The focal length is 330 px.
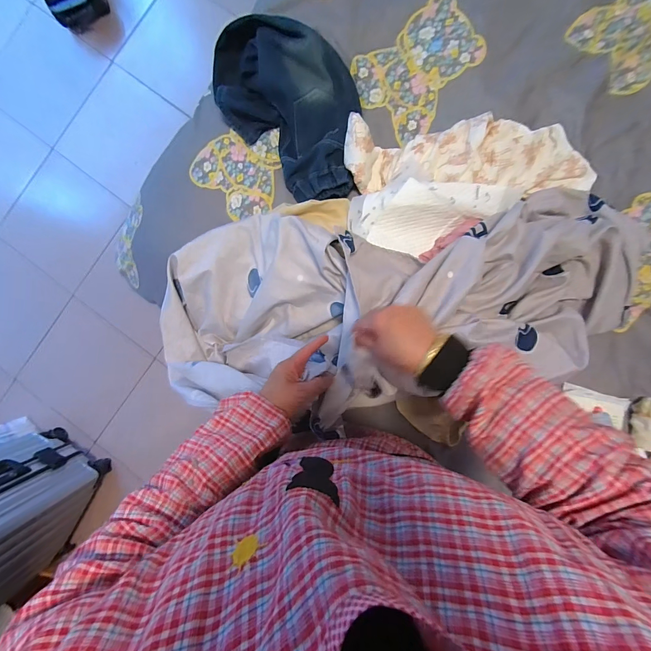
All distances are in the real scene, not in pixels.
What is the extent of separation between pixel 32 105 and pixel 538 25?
62.62 inches

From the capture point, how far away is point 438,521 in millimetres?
216

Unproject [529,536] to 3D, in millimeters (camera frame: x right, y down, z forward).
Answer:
(118, 122, 195)

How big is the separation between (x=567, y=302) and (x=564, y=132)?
1.076ft

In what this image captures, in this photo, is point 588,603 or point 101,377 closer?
point 588,603

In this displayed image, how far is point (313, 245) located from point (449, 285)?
9.60 inches

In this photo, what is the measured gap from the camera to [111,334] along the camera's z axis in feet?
4.25

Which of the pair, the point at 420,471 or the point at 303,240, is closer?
the point at 420,471

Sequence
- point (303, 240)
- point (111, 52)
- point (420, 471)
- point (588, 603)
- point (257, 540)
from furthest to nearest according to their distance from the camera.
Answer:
point (111, 52) > point (303, 240) > point (420, 471) > point (257, 540) > point (588, 603)

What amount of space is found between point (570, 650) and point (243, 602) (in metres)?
0.15

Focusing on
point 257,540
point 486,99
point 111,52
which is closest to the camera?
point 257,540

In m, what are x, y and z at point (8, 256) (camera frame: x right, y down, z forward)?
(-1.200, -0.264, 1.239)

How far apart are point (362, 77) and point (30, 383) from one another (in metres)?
1.51

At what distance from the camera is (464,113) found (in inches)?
26.99

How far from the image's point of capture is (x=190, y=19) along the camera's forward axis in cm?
121.0

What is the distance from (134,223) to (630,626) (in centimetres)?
95.5

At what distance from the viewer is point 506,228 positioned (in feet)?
1.91

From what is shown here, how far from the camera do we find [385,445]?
1.482 ft

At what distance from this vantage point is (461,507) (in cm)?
22.1

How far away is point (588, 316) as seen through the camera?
64.3 cm

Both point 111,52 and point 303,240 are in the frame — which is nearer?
point 303,240

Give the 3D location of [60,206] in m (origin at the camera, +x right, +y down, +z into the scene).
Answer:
(-0.984, -0.445, 1.214)

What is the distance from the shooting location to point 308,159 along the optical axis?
2.139ft
